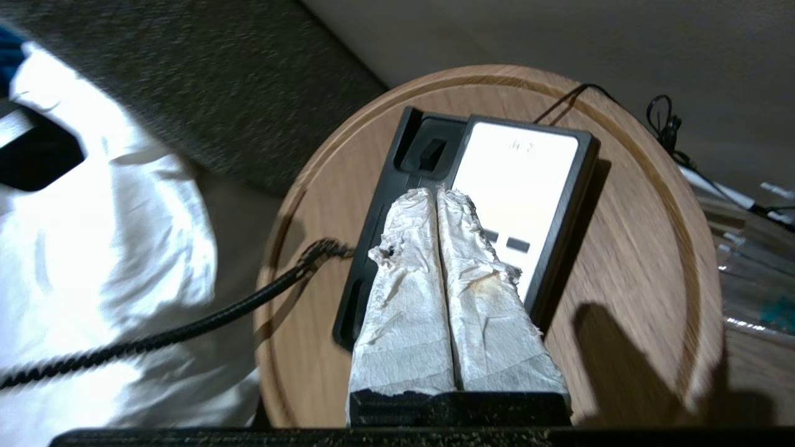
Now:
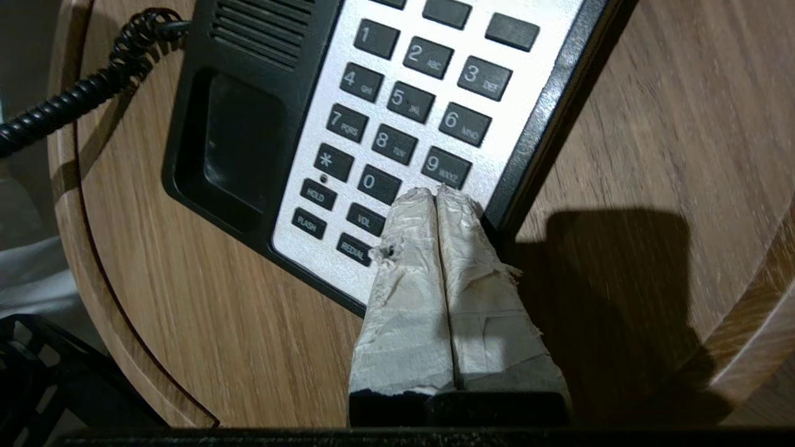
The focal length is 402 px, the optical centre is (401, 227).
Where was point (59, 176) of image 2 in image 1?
[260, 331]
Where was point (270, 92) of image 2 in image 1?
hidden
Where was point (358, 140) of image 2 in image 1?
hidden
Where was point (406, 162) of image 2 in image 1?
hidden
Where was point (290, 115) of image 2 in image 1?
hidden
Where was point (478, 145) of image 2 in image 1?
hidden
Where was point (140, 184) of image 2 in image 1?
[309, 337]
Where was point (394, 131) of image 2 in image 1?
hidden
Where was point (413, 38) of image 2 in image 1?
hidden
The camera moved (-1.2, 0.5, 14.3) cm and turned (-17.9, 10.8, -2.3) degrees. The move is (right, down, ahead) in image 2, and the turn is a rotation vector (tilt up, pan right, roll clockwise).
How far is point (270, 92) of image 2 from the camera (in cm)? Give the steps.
Same point in image 1: hidden, so can't triangulate
Depth by eye ~ 15.6 cm
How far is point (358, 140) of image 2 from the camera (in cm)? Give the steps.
Same point in image 1: hidden, so can't triangulate
Depth by eye ~ 14.3 cm
